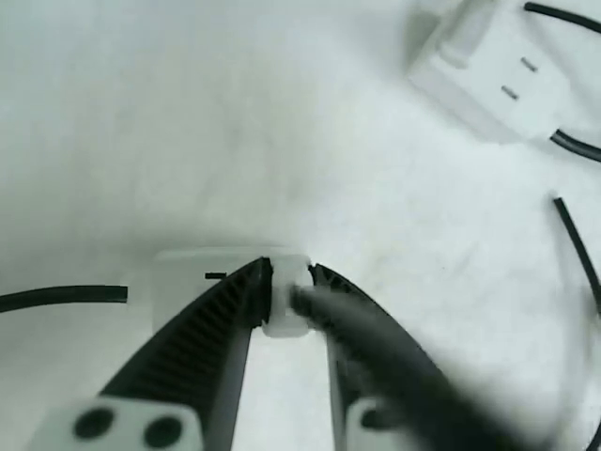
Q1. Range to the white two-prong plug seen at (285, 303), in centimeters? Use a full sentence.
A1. The depth of the white two-prong plug seen at (285, 303) is 12.1 cm.

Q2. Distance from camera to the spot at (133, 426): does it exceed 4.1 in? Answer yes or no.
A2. No.

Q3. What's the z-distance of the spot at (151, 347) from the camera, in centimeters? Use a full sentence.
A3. In camera coordinates, the spot at (151, 347) has a depth of 9.3 cm.

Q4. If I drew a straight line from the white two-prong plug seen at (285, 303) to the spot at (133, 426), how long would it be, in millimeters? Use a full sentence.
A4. The straight-line distance between the white two-prong plug seen at (285, 303) and the spot at (133, 426) is 57 mm.

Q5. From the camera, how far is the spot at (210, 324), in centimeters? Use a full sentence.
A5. The camera sees the spot at (210, 324) at a depth of 10.2 cm.

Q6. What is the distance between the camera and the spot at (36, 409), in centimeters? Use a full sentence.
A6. The range from the camera to the spot at (36, 409) is 14.3 cm.

